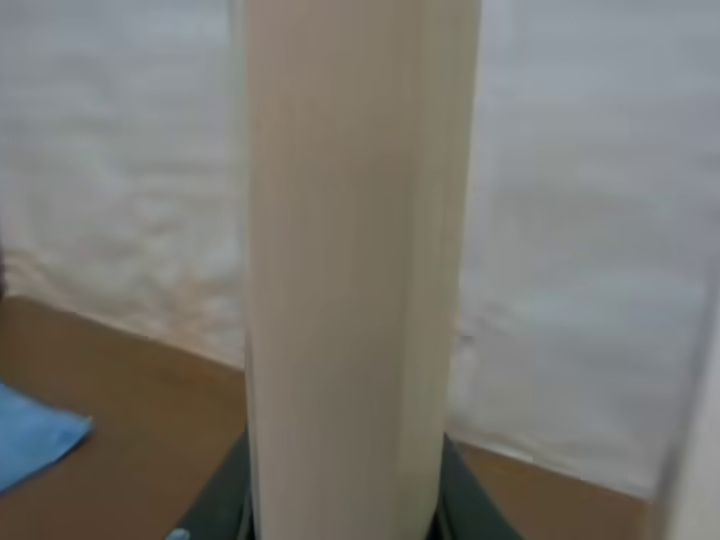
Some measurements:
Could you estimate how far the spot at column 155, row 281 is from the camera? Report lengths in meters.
0.668m.
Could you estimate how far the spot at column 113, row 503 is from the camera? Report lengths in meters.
0.406m.
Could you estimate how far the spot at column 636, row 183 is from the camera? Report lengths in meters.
0.396m.
